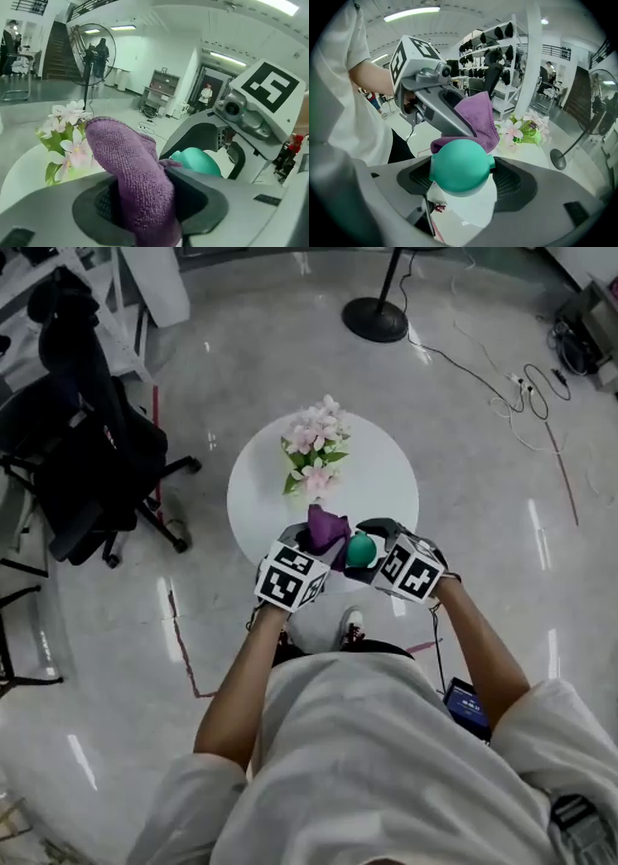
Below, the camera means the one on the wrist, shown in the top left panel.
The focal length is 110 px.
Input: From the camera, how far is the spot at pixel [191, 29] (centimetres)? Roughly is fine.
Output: approximately 250 centimetres
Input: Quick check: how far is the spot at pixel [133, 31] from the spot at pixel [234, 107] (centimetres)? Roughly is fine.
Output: approximately 474 centimetres
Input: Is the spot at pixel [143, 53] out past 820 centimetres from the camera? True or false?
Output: false
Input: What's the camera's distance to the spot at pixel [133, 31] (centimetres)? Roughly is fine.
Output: approximately 318 centimetres
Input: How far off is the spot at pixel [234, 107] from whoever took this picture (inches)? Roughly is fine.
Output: approximately 5 inches
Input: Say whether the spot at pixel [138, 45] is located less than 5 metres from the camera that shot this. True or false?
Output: true
